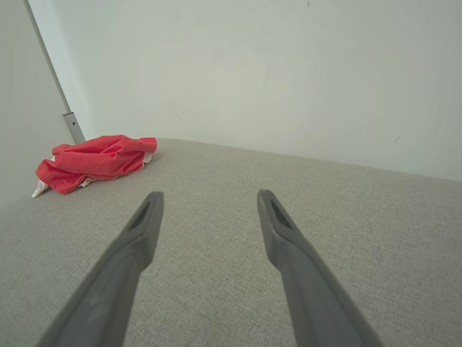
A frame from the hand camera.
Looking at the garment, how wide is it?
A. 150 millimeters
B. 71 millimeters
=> B
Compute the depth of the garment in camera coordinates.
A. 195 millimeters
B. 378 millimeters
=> B
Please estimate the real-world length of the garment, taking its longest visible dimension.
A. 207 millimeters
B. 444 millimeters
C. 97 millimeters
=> A
